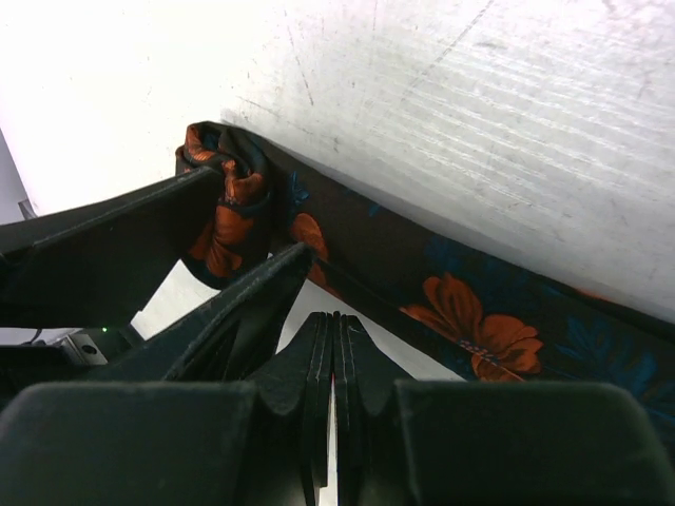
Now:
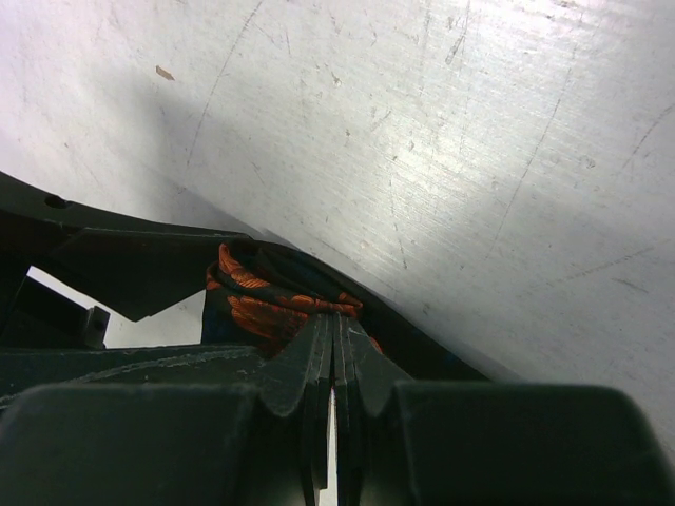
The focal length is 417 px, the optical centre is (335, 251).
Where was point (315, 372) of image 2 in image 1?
on the gripper
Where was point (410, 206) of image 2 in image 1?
[303, 30]
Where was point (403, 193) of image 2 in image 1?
[296, 19]
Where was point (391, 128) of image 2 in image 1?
out of view
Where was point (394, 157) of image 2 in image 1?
out of view
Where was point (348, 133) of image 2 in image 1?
out of view
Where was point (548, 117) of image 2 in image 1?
out of view
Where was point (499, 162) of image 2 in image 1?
out of view
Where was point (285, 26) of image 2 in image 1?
out of view
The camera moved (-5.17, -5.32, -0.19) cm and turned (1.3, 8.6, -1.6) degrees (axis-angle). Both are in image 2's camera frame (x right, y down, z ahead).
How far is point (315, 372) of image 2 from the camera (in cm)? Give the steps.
Same point in image 1: it moves with the camera, so can't triangulate
Depth by eye: about 8.7 cm
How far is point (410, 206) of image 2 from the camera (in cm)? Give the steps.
Same point in image 1: (303, 30)
Lens distortion: small
Corrected for the turn = (303, 30) rotated by (-1.3, -8.6, 1.6) degrees = (246, 36)
Disparity in y = 36 - 206 = -170 px
Pixels from centre = 36 - 251 = -215 px
Depth = (focal length * move down - pixels from centre * move ahead) / disparity = (417 * (-5.32) - (-215) * (-0.19)) / (-170) = (-2218.44 - 40.85) / (-170) = -2259.29 / (-170) = 13.3 cm
